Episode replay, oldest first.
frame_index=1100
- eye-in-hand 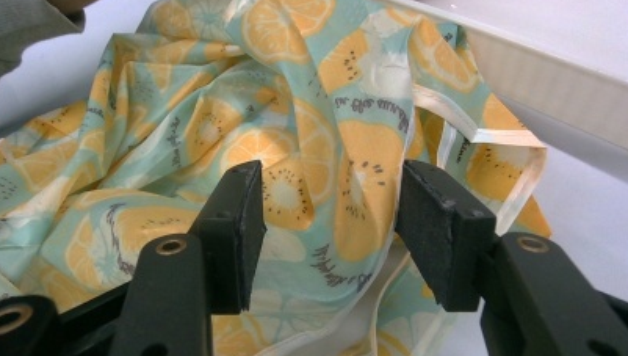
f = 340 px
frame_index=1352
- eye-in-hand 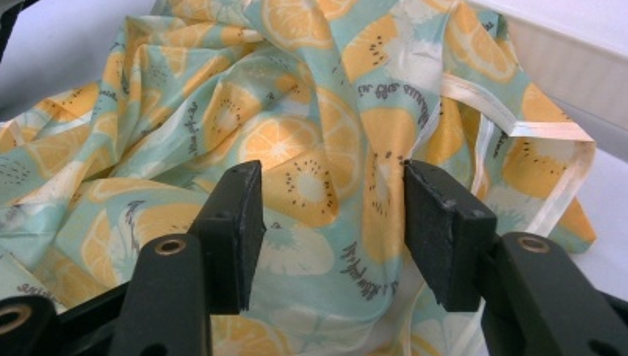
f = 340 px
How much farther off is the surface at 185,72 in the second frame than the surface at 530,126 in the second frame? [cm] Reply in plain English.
The depth of the surface at 185,72 in the second frame exceeds that of the surface at 530,126 in the second frame by 10.1 cm.
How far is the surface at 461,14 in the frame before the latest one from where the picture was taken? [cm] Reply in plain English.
The surface at 461,14 in the frame before the latest one lies at roughly 22.2 cm from the camera.
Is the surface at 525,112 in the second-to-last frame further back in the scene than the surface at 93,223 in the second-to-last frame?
Yep.
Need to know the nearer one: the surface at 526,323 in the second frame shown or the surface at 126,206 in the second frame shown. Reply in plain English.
Between the surface at 526,323 in the second frame shown and the surface at 126,206 in the second frame shown, the one that comes first in depth is the surface at 526,323 in the second frame shown.
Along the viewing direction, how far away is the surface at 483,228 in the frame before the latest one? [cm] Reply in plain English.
Measured from the camera, the surface at 483,228 in the frame before the latest one is 6.9 cm away.
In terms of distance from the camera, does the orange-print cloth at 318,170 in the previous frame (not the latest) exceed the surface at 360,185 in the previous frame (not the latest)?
Yep.
